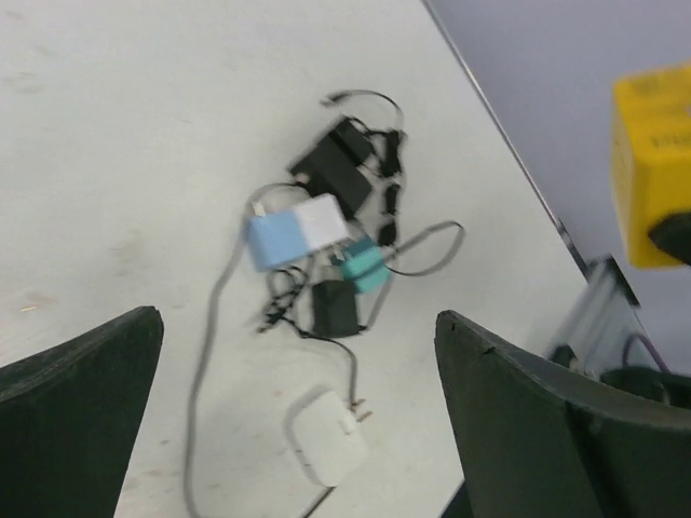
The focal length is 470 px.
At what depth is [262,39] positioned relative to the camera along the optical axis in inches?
18.09

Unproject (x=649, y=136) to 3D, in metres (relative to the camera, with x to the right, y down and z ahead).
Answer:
(0.108, -0.044, 0.174)

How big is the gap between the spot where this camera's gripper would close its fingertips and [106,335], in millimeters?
57

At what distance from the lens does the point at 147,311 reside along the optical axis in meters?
0.14

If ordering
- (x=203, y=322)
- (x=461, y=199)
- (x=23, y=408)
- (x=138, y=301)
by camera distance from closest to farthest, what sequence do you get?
(x=23, y=408), (x=138, y=301), (x=203, y=322), (x=461, y=199)

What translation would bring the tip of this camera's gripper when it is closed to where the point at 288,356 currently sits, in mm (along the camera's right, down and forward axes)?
(-32, 63, 240)

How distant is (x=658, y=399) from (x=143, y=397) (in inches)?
18.57

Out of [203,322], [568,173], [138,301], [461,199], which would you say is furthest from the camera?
[568,173]

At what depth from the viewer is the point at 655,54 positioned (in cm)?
57.2

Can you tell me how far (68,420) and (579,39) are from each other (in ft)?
2.29

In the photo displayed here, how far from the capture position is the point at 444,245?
1.762 ft

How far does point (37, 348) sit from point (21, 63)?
8.14 inches

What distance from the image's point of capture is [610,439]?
2.48 inches

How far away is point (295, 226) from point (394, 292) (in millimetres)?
138

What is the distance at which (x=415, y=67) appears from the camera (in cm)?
59.0

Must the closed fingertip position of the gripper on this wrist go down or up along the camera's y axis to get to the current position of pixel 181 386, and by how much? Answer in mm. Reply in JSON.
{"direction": "down", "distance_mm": 75}

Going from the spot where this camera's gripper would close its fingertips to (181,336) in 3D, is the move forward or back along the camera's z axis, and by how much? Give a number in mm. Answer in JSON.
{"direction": "forward", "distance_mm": 193}

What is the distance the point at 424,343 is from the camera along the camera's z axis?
1.578ft

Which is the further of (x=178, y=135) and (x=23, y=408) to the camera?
(x=178, y=135)

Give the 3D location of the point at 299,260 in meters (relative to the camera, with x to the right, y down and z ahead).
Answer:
(-0.042, 0.002, 0.418)

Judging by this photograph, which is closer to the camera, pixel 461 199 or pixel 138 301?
pixel 138 301

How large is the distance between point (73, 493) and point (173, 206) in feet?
0.97

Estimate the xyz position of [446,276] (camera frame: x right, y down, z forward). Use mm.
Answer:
(110, 20, 525)

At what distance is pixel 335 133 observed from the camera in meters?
0.44

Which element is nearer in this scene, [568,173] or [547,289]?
[547,289]

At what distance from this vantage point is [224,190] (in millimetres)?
392

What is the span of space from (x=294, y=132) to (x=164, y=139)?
12.9 cm
